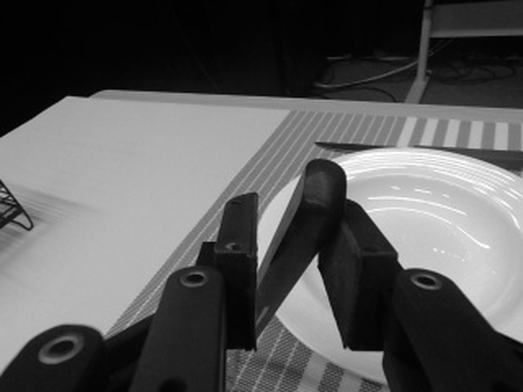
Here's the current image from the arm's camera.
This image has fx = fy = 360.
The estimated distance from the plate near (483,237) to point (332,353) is 15.3 centimetres.
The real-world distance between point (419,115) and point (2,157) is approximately 61.4 centimetres.
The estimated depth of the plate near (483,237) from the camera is 26.5 centimetres.
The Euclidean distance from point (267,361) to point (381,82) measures 207.1 centimetres.
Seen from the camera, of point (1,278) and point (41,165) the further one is point (41,165).
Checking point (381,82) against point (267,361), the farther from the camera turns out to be point (381,82).
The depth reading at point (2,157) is 54.8 centimetres.
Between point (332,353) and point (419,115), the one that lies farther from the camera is point (419,115).
